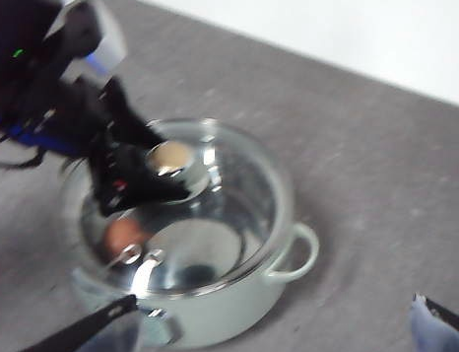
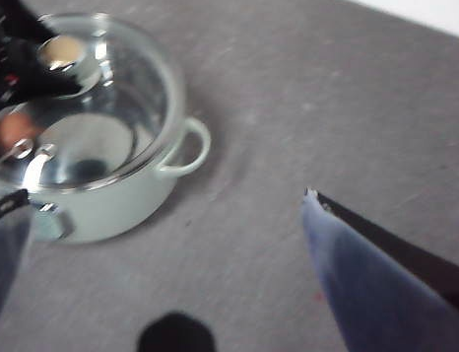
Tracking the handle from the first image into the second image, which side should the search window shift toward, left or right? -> Left.
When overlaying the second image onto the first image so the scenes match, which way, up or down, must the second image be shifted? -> Down.
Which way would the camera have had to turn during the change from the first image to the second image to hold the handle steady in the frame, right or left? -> Left.
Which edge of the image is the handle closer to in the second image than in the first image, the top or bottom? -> Top.
